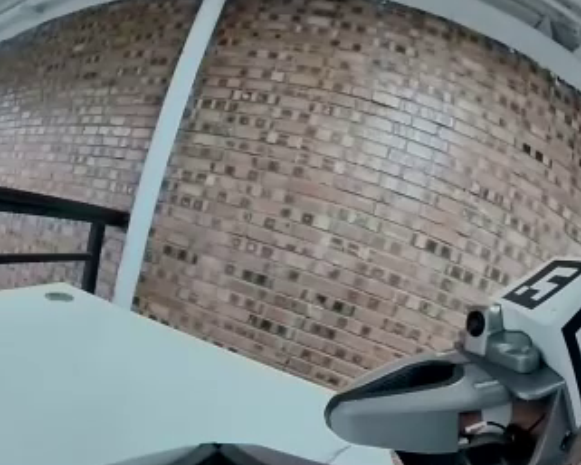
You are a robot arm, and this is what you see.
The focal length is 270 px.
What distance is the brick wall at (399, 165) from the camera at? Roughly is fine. 1.2 m.
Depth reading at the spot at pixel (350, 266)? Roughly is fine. 1.2 m.
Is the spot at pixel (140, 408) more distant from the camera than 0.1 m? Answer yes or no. Yes.
